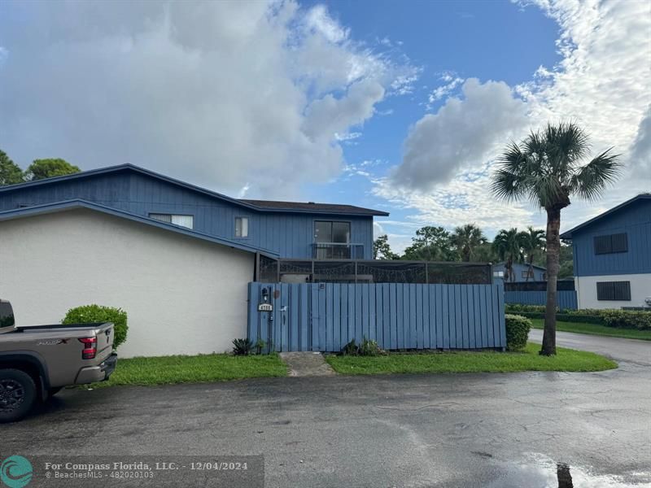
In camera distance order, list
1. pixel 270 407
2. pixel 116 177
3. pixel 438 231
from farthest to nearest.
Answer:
pixel 438 231 → pixel 116 177 → pixel 270 407

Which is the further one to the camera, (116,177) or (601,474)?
(116,177)

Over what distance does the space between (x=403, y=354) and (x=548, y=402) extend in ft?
14.5

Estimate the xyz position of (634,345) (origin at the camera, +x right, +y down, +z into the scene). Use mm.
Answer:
(11829, 3881, 15078)

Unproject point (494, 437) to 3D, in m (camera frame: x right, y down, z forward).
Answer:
(2.17, 2.49, 5.05)

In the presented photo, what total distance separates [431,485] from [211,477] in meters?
2.15

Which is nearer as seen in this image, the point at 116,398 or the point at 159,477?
the point at 159,477

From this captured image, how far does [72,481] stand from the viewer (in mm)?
3822

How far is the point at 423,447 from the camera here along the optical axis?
15.4 ft

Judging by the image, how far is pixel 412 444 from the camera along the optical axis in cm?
479

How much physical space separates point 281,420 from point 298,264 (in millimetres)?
5990

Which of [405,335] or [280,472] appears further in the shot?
[405,335]

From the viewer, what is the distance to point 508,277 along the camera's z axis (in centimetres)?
4038

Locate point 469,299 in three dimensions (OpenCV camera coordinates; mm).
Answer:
(4333, 1682, 11875)

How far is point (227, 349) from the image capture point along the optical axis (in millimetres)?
10773

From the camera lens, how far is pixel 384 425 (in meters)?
5.45

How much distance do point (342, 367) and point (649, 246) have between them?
73.2 feet

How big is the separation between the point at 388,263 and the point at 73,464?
8.86 metres

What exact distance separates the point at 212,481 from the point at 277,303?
6.95 m

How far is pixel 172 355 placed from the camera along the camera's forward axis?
1043 cm

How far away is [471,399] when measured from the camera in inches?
269

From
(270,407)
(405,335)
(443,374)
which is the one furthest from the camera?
(405,335)

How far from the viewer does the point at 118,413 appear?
19.2ft
